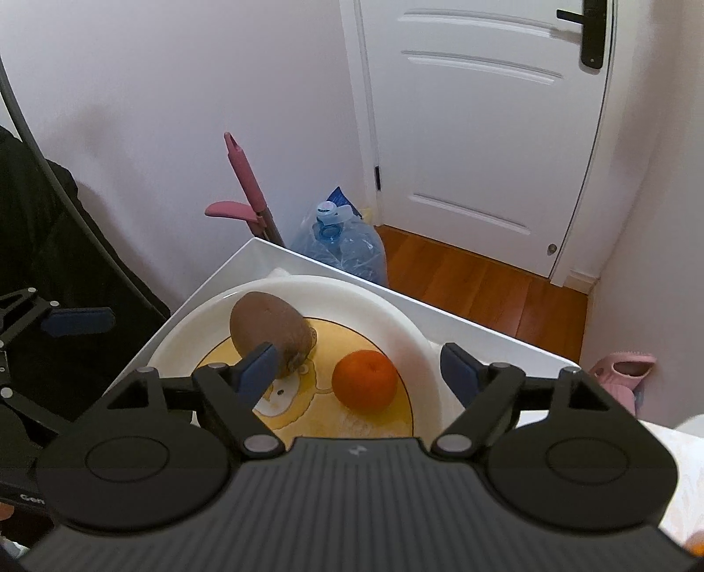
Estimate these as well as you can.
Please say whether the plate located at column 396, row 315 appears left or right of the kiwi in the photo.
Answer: Right.
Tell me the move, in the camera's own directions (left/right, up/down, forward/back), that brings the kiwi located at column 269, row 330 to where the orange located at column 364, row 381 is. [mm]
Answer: 60 mm right; 24 mm down; 24 mm back.
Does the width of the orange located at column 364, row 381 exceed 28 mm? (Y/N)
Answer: Y.
